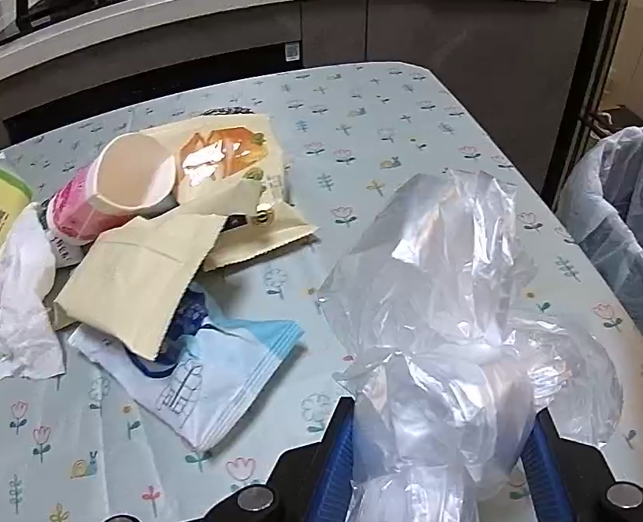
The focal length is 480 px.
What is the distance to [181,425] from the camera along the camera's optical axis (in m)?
0.22

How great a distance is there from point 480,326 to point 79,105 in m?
0.86

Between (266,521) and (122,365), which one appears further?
(122,365)

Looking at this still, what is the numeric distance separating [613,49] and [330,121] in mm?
896

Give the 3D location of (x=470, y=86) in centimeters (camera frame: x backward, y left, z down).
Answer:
(-92.7, -29.8, -37.3)

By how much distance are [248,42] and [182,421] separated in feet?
2.37

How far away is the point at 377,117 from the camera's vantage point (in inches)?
17.79

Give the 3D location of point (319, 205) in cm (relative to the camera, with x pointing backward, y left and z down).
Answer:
(-36.1, 0.2, -4.2)

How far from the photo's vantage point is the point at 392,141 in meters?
0.42

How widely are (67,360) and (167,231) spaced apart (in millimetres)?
117

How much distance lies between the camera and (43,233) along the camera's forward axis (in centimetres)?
31.1

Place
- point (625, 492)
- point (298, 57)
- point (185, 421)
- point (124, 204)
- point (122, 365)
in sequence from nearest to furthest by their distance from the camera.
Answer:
point (625, 492)
point (185, 421)
point (122, 365)
point (124, 204)
point (298, 57)

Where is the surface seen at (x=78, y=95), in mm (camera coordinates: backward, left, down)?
(-752, 456, -292)

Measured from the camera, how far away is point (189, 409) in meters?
0.22

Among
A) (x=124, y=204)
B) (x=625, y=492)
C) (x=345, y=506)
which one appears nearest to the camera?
(x=625, y=492)

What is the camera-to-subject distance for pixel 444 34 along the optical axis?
32.78 inches

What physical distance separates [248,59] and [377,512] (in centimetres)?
82.7

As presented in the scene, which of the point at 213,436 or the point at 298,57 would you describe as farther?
the point at 298,57

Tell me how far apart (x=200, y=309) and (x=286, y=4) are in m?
0.67

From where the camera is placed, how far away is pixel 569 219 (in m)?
0.35

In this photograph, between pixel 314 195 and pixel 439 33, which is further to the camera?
pixel 439 33

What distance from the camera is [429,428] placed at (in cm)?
10.0

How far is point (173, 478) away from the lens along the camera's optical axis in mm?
222
